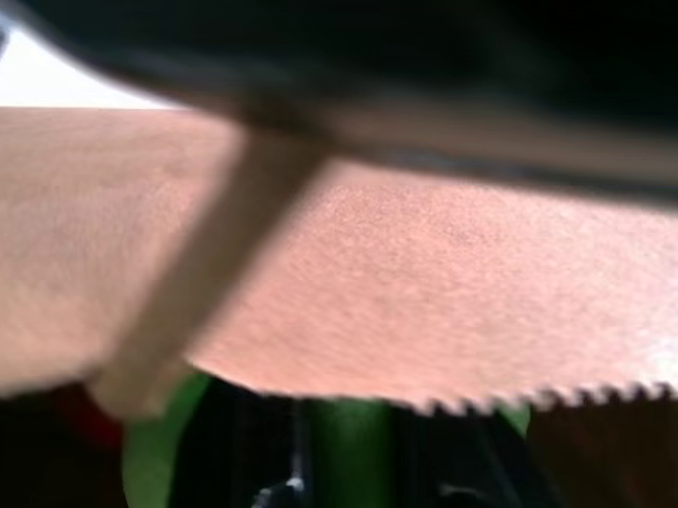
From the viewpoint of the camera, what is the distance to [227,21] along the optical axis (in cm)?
6.0

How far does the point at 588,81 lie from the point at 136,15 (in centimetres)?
4.6

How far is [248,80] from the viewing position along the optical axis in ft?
0.216

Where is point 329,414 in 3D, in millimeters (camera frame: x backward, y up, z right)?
(-65, -18, -1)

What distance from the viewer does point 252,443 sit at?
6.3cm

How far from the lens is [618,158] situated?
0.239ft

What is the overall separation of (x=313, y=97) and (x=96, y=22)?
0.084 feet

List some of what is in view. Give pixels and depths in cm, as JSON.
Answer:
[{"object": "green plush toy", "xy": [347, 479], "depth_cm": 6.4}]

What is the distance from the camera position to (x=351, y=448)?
0.213 ft

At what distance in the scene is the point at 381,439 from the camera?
0.066m

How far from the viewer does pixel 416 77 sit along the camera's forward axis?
0.201 feet

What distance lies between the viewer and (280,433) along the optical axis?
0.064 meters

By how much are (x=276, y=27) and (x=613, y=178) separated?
0.046 m

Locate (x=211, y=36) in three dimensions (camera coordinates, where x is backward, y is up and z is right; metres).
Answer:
(-0.061, 0.023, -0.014)
